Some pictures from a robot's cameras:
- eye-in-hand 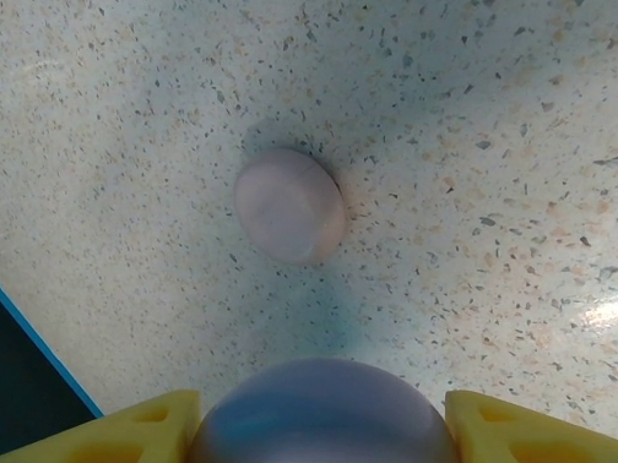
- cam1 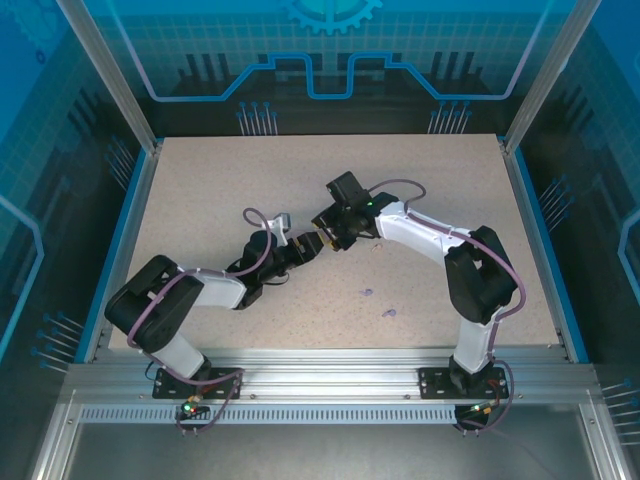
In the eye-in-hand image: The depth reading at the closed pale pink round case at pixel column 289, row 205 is 0.181 meters.
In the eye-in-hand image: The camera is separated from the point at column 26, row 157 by 0.337 meters.
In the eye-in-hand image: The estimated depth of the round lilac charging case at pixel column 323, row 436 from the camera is 0.074 meters.
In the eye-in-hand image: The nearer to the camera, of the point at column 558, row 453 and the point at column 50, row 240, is the point at column 558, row 453.
